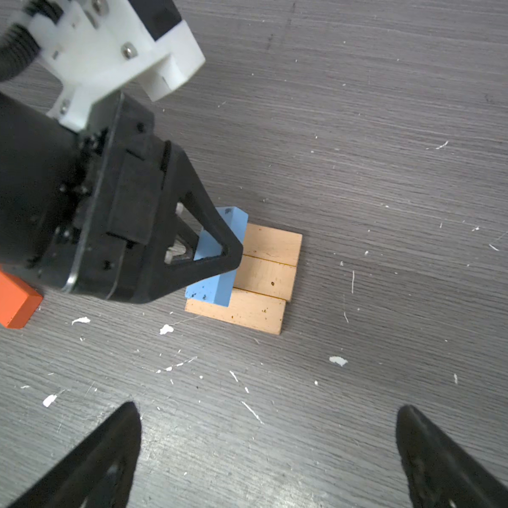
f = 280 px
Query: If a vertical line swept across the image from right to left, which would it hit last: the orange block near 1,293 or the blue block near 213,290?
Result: the orange block
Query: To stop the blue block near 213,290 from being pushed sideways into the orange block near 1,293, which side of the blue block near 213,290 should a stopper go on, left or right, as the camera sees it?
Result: left
